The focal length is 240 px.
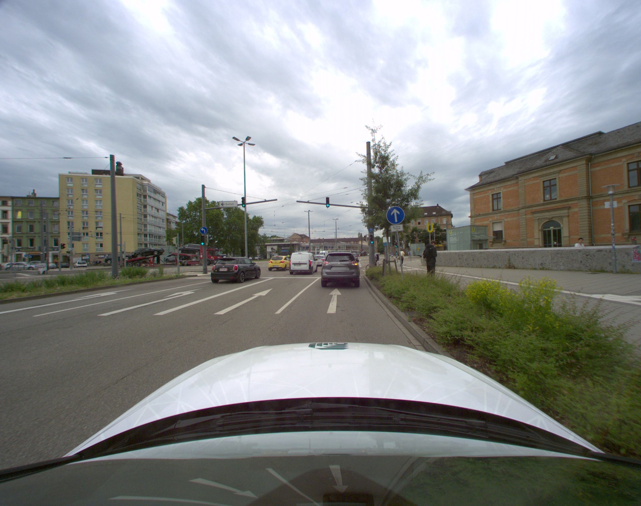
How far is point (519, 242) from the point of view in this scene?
31511 mm

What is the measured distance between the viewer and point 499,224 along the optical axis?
111ft

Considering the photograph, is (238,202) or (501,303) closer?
(501,303)

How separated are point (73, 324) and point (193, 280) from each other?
994 cm

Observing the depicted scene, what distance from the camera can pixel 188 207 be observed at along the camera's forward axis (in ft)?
232

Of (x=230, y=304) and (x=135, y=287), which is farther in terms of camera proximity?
(x=135, y=287)

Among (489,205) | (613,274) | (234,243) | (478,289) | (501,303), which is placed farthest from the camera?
(234,243)

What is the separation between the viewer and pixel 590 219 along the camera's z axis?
25.2m

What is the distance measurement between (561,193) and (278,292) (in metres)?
34.3

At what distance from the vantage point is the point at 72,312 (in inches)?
254

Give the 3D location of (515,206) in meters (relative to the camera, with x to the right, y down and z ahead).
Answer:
(25.23, -5.83, 31.76)

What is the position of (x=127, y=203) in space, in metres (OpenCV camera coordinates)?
(-51.19, -12.17, 62.10)

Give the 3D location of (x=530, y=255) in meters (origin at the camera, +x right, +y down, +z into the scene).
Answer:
(13.00, 0.24, 15.21)

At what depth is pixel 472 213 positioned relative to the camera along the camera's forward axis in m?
37.1

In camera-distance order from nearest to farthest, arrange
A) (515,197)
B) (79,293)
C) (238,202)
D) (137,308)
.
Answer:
(137,308) → (79,293) → (238,202) → (515,197)

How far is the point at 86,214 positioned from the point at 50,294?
71.9 m

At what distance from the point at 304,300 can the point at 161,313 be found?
157 inches

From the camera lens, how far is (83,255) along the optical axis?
197 ft

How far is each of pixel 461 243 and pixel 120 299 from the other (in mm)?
31758

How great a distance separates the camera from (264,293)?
960 centimetres

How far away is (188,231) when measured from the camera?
229 ft

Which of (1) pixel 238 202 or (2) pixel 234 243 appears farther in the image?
(2) pixel 234 243

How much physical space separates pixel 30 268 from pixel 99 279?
44259 mm
